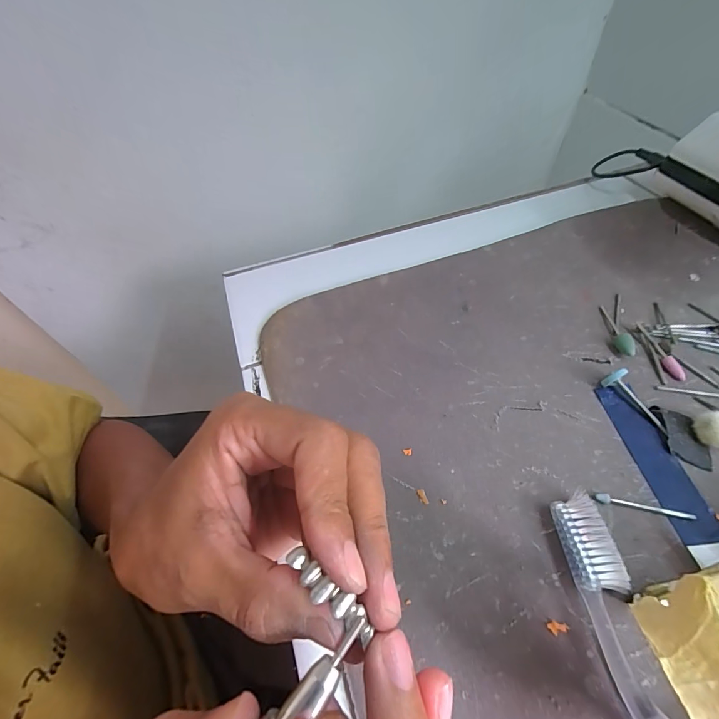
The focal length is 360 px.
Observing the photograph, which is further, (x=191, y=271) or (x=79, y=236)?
(x=191, y=271)

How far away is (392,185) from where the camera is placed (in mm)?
551

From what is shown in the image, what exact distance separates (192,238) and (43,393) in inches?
10.42

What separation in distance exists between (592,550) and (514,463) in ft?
0.158

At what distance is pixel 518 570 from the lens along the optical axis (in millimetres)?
161

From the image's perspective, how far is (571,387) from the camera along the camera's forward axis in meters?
0.214

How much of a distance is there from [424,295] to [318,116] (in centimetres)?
23.5

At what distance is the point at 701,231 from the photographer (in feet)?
0.955

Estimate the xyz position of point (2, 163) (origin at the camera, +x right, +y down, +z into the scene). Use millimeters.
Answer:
(-345, -189, 345)

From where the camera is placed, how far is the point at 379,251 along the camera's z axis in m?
0.325

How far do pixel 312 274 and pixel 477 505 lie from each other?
22.8 centimetres

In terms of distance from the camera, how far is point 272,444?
121 millimetres

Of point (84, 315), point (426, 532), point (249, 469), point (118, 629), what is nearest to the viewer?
point (249, 469)

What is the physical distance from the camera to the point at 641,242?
28.8cm

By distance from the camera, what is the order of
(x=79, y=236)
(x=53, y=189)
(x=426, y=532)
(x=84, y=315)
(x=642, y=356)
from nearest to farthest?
(x=426, y=532) < (x=642, y=356) < (x=53, y=189) < (x=79, y=236) < (x=84, y=315)

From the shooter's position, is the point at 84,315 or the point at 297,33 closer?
the point at 297,33

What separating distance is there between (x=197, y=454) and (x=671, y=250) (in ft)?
1.170

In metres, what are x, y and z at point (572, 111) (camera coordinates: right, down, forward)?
(0.300, -0.349, 0.503)

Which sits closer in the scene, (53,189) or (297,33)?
(297,33)

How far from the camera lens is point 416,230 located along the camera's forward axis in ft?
1.064

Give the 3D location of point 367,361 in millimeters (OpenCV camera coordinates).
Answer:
(5, 1, 234)

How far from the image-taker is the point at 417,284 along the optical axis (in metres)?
0.274

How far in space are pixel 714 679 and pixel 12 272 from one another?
62.6cm
